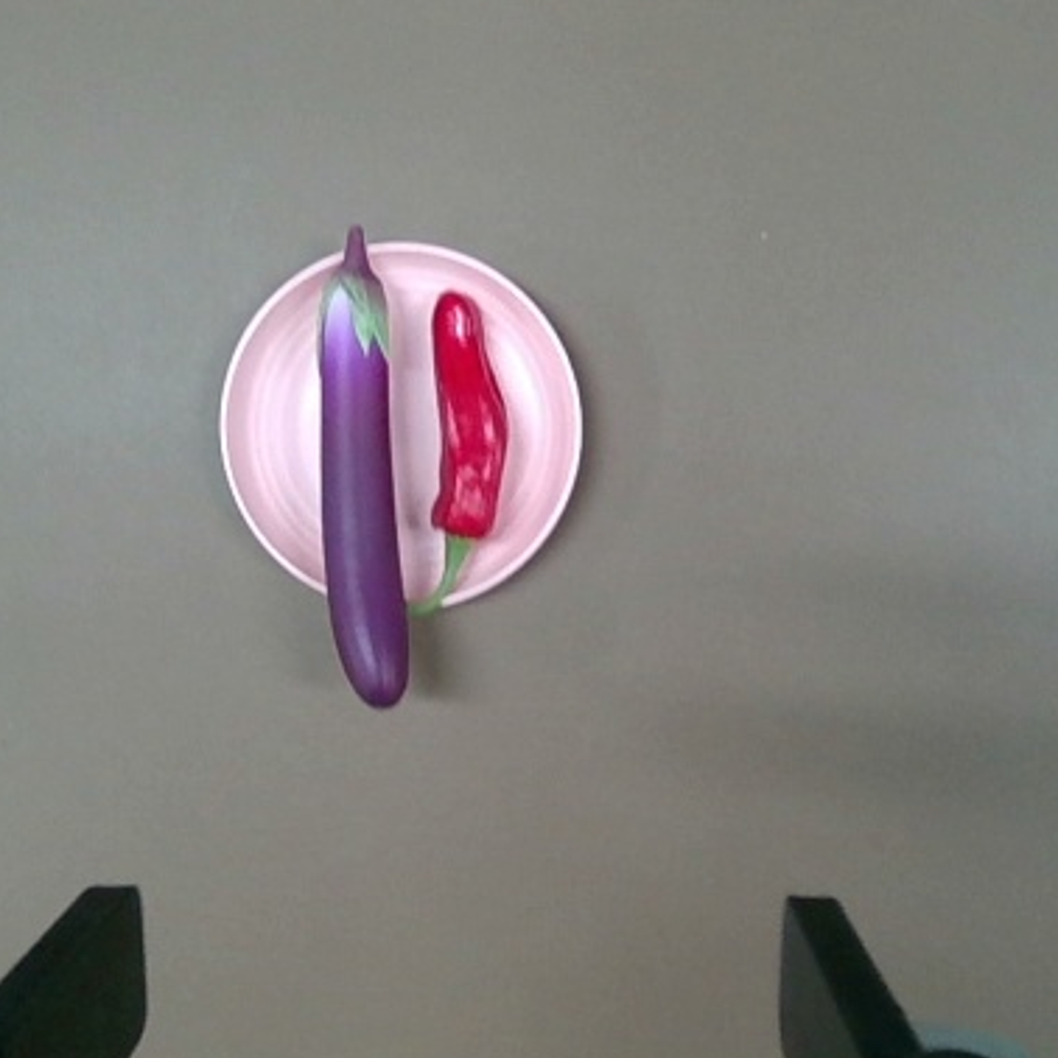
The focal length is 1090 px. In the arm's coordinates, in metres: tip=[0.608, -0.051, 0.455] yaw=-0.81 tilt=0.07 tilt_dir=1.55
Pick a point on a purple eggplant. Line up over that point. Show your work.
Purple eggplant: at (365, 586)
Where the gripper would land: (555, 626)
Offset right in the image: about -0.095 m
Offset up in the image: about 0.029 m
Image right, in the arm's axes = (cos(yaw), sin(yaw)) = (cos(-0.81), sin(-0.81)) = (0.689, -0.724)
Image up, in the arm's axes = (-sin(yaw), cos(yaw)) = (0.724, 0.689)
Move = offset right * image right + offset up * image up = -0.095 * (0.689, -0.724) + 0.029 * (0.724, 0.689) = (-0.044, 0.089) m
Target = tip + move = (0.608, -0.051) + (-0.044, 0.089) = (0.564, 0.038) m
Distance to move = sqrt((-0.044)^2 + 0.089^2) = 0.099 m
Lined up before the move (within 0.02 m)? 0.099 >= 0.02, so no
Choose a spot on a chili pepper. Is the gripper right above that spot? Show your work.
Chili pepper: at (471, 404)
Where the gripper would land: (555, 626)
Offset right in the image: about -0.041 m
Offset up in the image: about 0.123 m
Image right, in the arm's axes = (cos(yaw), sin(yaw)) = (cos(-0.81), sin(-0.81)) = (0.689, -0.724)
Image up, in the arm's axes = (-sin(yaw), cos(yaw)) = (0.724, 0.689)
Move = offset right * image right + offset up * image up = -0.041 * (0.689, -0.724) + 0.123 * (0.724, 0.689) = (0.061, 0.114) m
Target = tip + move = (0.608, -0.051) + (0.061, 0.114) = (0.669, 0.063) m
Distance to move = sqrt(0.061^2 + 0.114^2) = 0.129 m
Lined up (within 0.02 m)? 0.129 >= 0.02, so no
